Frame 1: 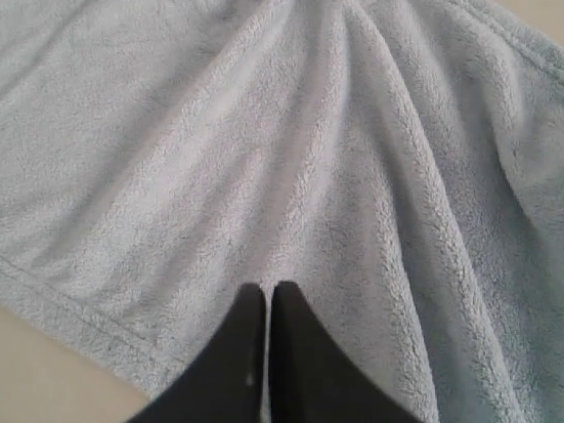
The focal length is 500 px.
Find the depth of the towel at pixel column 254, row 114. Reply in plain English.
I'd say 0.344 meters.
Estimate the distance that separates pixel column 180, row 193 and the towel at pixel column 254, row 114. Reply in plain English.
Best guess: 0.075 meters.
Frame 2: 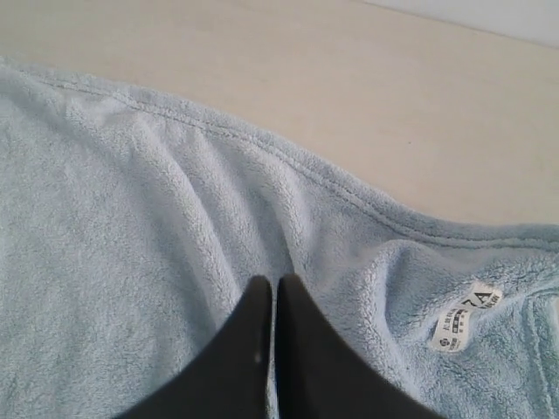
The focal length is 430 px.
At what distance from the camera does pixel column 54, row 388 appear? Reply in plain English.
Estimated at 0.254 meters.
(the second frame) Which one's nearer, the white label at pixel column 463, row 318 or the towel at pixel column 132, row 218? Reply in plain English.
The nearer one is the white label.
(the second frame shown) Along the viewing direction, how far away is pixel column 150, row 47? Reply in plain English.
It's 0.435 meters away.
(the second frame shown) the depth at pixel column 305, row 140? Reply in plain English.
Somewhere near 0.366 meters.
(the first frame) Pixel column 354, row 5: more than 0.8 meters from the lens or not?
No.
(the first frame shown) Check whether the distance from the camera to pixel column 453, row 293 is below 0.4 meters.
Yes.
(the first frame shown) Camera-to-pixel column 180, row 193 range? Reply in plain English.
Estimated at 0.325 meters.
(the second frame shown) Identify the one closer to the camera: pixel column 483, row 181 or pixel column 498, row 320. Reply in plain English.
I'd say pixel column 498, row 320.
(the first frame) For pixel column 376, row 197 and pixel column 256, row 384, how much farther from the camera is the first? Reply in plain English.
Around 0.238 meters, I think.
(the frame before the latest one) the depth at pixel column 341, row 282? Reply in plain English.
0.299 meters.
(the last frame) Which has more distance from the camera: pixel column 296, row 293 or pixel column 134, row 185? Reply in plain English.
I'd go with pixel column 134, row 185.
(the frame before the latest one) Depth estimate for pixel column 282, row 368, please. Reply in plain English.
It's roughly 0.093 meters from the lens.
